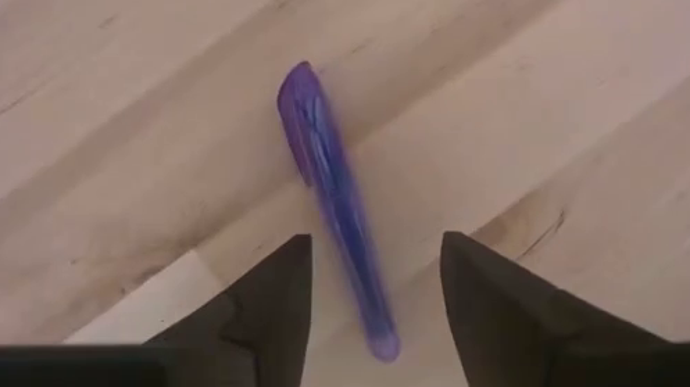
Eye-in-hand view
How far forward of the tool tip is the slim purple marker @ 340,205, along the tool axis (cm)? 2.4cm
